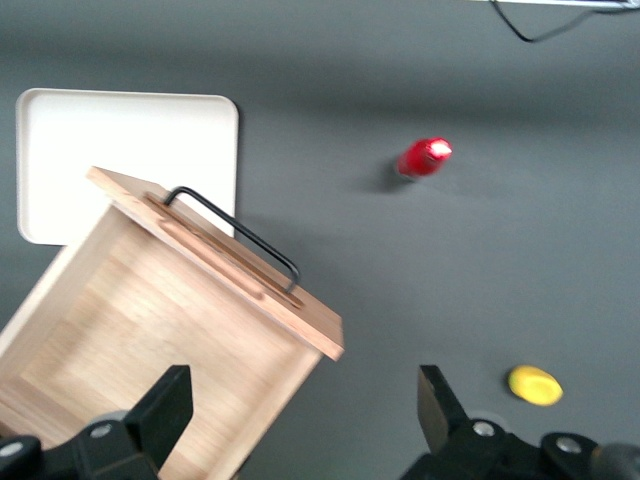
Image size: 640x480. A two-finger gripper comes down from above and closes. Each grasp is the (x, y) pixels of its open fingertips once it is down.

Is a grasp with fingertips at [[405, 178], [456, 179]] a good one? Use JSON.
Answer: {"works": false, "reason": "misses"}

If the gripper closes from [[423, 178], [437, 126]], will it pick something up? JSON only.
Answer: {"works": true}

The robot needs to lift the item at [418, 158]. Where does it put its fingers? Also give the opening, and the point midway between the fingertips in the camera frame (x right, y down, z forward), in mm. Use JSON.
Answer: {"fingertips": [[419, 135], [440, 173]], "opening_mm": 59, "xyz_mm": [142, -115, 517]}

